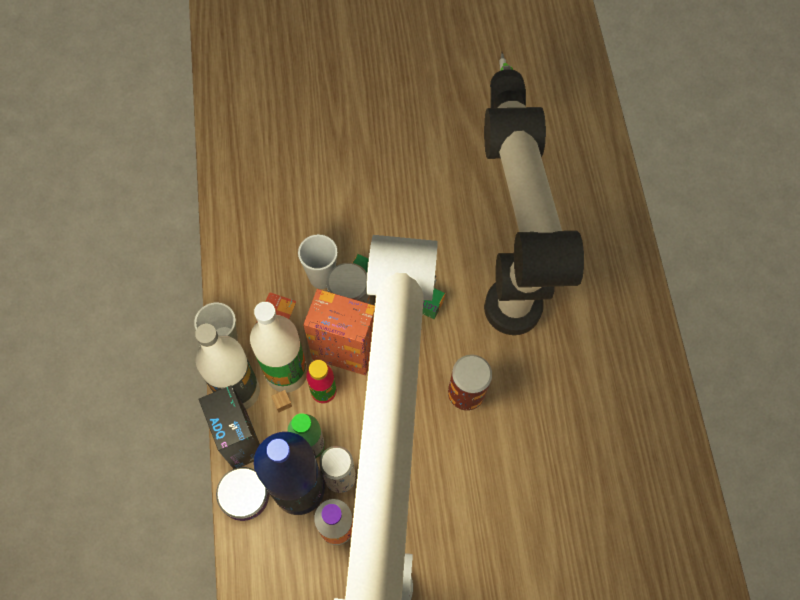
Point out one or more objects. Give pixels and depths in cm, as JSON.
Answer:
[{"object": "bottle", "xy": [321, 382], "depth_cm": 143.9}, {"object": "block", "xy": [281, 401], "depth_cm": 150.9}]

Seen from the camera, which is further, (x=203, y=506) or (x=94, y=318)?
(x=94, y=318)

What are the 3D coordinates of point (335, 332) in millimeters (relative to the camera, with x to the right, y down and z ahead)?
(-103, 52, 1393)

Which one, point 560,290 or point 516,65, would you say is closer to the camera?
point 560,290

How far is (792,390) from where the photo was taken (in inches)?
93.51

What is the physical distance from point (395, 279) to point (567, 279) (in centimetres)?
28.6

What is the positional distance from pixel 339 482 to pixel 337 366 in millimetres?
244

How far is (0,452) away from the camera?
228.1 centimetres

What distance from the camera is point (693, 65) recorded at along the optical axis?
2.773 m

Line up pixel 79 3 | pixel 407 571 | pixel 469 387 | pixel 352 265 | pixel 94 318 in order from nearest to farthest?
1. pixel 407 571
2. pixel 469 387
3. pixel 352 265
4. pixel 94 318
5. pixel 79 3

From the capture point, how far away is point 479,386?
1.425m

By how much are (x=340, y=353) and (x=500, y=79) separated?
0.546 metres

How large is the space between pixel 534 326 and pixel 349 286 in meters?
0.351

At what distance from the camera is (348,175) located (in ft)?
5.605

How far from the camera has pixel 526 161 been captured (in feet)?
4.358

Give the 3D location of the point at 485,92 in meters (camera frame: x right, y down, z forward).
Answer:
(0.175, -0.426, 1.786)

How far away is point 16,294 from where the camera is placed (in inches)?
96.34

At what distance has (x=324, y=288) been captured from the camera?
1.617 metres
